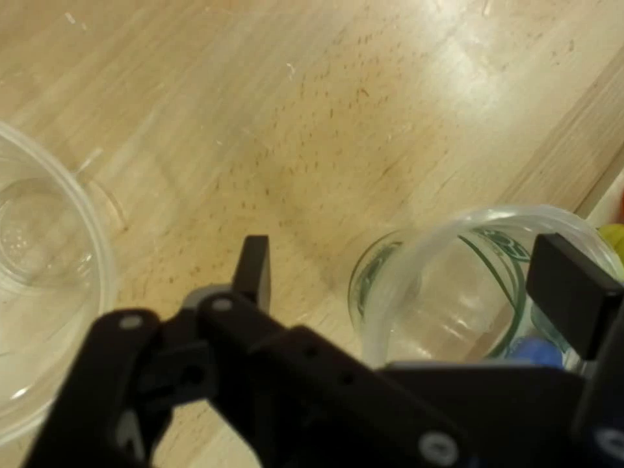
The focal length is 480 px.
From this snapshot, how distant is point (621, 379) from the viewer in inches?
3.09

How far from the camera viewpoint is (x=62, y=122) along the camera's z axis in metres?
0.22

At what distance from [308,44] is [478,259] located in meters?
0.14

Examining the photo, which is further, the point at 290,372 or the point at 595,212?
the point at 595,212

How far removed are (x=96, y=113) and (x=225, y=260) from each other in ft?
0.29

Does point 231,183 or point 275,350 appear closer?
point 275,350

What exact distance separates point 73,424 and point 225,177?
167 mm

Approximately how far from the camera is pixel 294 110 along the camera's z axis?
0.24 meters

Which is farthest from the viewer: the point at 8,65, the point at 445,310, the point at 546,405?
the point at 445,310

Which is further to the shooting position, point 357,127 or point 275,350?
point 357,127

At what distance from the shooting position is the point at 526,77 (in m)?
0.26

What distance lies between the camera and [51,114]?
216mm

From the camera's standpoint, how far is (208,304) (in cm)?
11.0

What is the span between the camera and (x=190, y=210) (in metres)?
0.23

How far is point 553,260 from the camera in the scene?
141mm

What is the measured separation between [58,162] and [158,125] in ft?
0.15

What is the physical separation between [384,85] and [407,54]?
0.02 m

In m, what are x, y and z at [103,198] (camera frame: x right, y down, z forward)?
(-0.096, -0.016, 0.223)

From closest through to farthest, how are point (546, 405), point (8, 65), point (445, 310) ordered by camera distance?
point (546, 405) < point (8, 65) < point (445, 310)

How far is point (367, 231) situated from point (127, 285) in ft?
0.40

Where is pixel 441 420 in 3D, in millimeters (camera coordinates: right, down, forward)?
(19, 28, 70)

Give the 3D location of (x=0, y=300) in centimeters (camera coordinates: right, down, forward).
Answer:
(-14.0, 3.0, 21.8)

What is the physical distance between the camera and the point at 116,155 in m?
0.22
